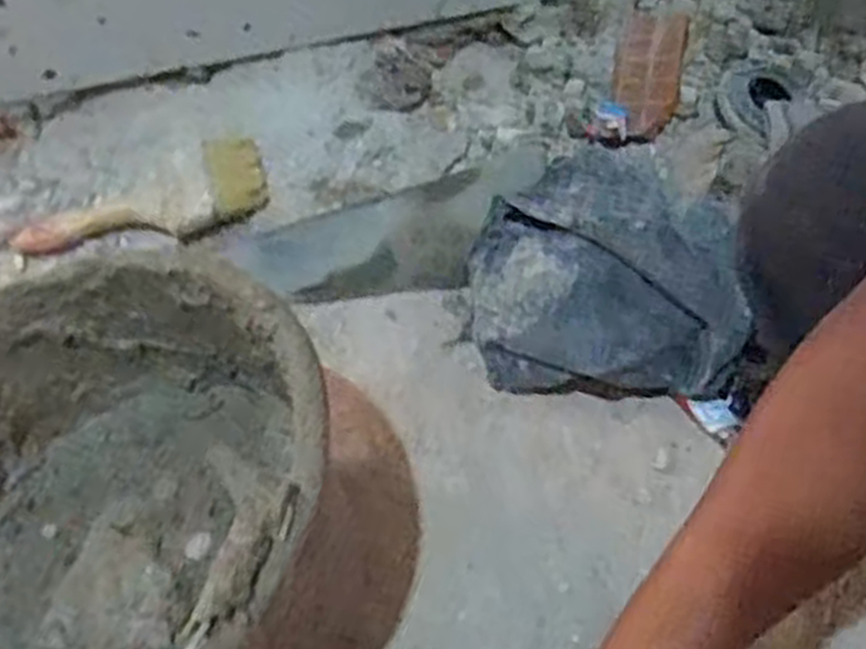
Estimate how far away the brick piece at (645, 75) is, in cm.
90.9
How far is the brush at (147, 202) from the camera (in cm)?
81.9
